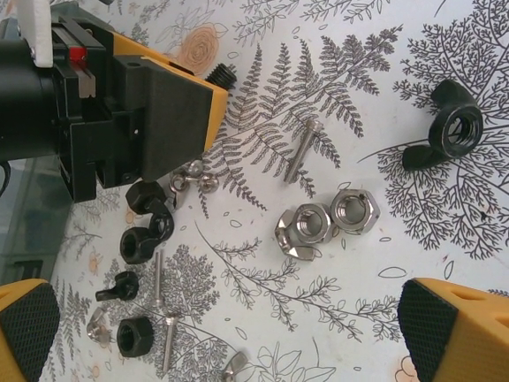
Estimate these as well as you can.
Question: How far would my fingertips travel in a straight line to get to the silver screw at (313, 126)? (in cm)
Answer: 10.8 centimetres.

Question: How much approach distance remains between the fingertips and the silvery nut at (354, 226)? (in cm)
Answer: 5.6 centimetres.

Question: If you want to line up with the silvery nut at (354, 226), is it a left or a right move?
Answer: Right.

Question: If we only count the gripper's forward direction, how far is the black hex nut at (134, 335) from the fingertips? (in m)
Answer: 0.084 metres.

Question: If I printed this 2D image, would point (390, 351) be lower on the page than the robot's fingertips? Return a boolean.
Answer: True.

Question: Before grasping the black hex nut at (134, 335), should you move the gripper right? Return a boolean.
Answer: False

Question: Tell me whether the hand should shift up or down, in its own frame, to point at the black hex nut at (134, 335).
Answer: Down.

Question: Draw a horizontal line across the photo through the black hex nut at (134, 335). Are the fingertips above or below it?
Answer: Above.

